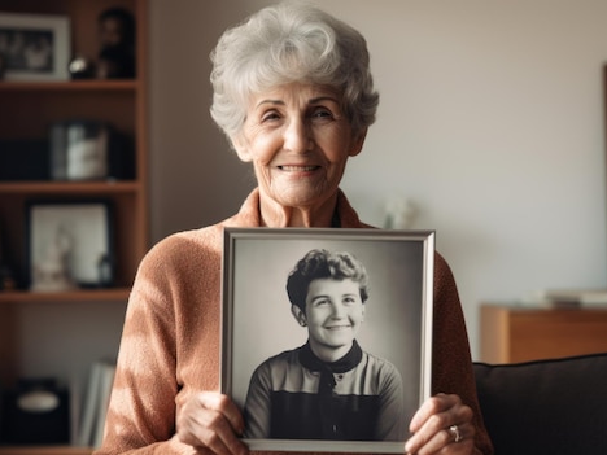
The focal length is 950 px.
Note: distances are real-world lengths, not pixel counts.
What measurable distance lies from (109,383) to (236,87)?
2184mm

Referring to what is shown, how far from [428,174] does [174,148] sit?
102cm

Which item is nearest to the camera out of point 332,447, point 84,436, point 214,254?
point 332,447

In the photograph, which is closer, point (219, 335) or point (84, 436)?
point (219, 335)

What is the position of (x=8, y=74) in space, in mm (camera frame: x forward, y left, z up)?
(3384, 1040, 540)

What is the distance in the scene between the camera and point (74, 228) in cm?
341

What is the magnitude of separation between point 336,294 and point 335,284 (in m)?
0.01

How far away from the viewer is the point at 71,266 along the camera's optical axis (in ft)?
11.1

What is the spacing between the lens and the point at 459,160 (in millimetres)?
3811

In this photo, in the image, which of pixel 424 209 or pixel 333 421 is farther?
pixel 424 209

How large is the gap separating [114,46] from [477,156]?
1483 millimetres

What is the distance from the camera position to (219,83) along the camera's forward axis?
1.40 meters

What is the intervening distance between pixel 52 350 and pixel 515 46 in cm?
218

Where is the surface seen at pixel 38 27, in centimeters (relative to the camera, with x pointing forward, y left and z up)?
(344, 95, 72)

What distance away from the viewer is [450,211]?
149 inches

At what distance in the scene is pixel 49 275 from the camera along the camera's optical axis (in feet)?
10.9

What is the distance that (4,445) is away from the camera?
3337 millimetres

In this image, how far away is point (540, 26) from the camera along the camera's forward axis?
382cm

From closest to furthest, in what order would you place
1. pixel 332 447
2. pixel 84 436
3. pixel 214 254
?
1. pixel 332 447
2. pixel 214 254
3. pixel 84 436

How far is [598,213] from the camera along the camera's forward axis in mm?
3829

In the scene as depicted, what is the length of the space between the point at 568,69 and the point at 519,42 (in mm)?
231

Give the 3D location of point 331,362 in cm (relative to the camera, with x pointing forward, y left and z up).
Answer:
(116, -3, -17)
